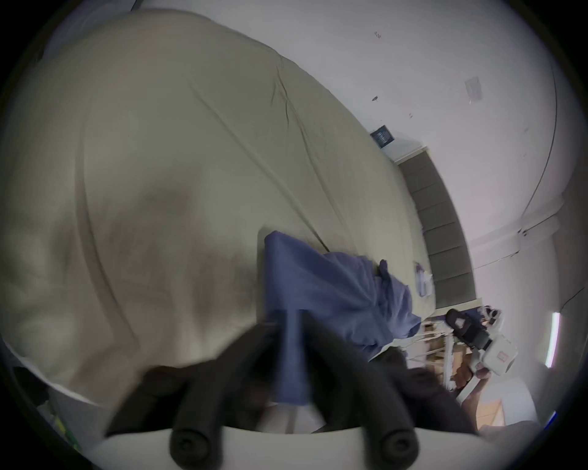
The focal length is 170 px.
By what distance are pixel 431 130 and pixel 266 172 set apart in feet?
4.90

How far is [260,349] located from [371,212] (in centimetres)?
43.9

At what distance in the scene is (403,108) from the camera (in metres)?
0.82

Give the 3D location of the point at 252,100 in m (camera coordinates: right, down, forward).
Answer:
(-0.072, -0.231, 0.234)

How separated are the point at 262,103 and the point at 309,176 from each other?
16.4 cm

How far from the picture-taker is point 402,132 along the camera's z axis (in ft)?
3.25

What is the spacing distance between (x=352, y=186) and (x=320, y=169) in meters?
0.13

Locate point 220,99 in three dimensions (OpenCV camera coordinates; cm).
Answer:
(-10.6, -19.6, 18.6)

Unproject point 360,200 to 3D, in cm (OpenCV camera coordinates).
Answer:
(16.1, -8.7, 39.9)

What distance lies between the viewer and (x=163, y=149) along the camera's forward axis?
0.398 feet

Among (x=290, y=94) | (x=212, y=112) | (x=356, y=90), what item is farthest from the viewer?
(x=356, y=90)

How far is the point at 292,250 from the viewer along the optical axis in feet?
0.58

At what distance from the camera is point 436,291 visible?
77.7 centimetres

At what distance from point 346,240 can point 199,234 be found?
0.23 m

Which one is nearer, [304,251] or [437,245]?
[304,251]

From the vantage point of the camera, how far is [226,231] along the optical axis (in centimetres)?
14.8

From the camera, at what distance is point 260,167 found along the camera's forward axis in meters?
0.20

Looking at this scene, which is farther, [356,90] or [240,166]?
[356,90]

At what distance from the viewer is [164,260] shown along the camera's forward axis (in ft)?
0.35

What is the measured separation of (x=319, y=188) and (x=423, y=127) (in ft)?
4.40

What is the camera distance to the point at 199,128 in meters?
0.15

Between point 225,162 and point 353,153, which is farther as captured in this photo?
point 353,153

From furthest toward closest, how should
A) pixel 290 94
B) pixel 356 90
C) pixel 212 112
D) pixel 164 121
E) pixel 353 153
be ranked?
pixel 356 90 > pixel 353 153 > pixel 290 94 > pixel 212 112 > pixel 164 121
